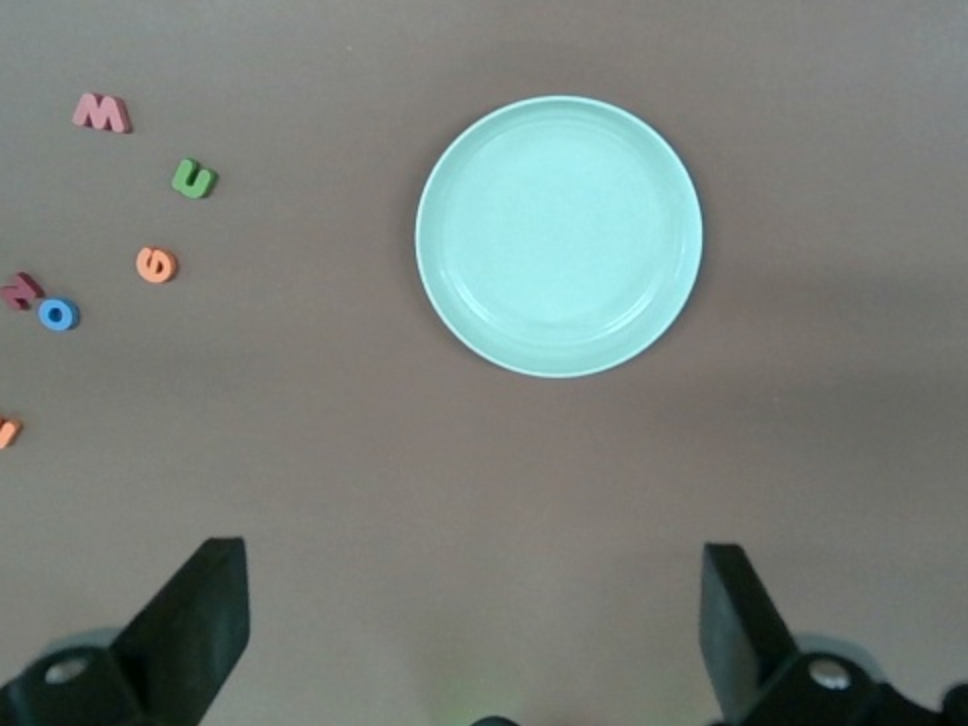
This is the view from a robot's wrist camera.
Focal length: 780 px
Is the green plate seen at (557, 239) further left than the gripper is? Nope.
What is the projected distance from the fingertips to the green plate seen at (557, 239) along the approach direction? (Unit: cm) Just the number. 40.1
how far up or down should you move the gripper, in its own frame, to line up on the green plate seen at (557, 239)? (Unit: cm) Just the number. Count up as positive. 4.3
